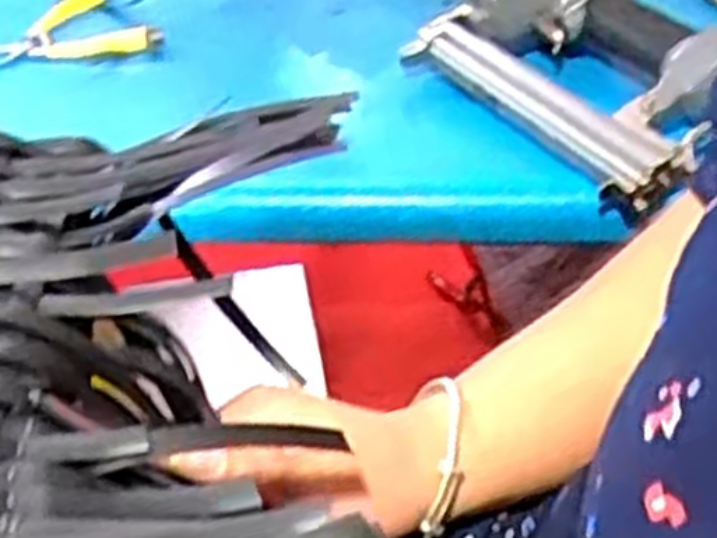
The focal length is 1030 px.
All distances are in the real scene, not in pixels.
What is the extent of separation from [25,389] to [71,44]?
1.949 ft

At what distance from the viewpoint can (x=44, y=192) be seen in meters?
0.360

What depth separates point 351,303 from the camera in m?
1.411

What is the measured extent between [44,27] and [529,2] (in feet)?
1.294

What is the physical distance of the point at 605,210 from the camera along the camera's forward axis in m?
0.643

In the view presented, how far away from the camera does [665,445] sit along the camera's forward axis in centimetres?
23.8

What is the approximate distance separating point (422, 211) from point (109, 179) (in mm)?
319

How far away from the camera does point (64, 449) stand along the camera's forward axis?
11.08 inches

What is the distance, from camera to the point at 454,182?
667 mm

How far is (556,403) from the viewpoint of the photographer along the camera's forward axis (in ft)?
1.350

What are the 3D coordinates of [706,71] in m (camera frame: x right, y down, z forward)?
(0.201, -0.116, 0.656)

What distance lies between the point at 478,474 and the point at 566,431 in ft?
0.123

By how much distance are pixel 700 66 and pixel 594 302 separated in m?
0.281

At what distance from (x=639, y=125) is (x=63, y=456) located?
465 mm

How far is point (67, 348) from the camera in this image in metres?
0.315

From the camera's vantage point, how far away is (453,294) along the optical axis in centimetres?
131.1

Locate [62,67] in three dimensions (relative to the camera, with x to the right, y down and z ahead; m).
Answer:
(-0.243, -0.165, 0.820)

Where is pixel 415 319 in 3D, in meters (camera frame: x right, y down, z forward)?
(0.070, 0.067, 1.371)
